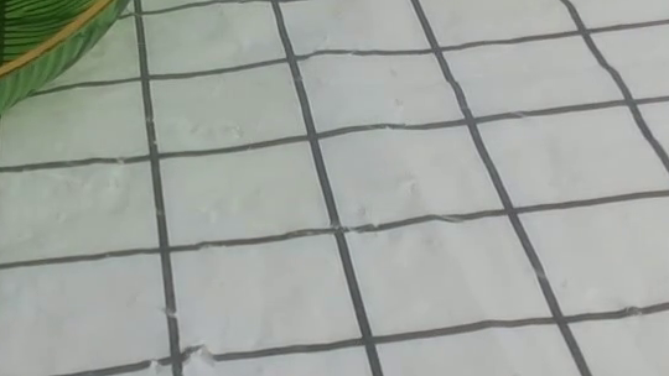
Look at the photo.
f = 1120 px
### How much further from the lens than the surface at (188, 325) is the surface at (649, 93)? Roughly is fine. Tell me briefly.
The surface at (649, 93) is farther from the camera than the surface at (188, 325) by 80 mm.

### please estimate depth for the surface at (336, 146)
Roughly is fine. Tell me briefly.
In this image, the depth of the surface at (336, 146) is roughly 346 mm.

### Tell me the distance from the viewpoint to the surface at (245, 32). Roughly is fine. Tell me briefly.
The surface at (245, 32) has a depth from the camera of 394 mm.

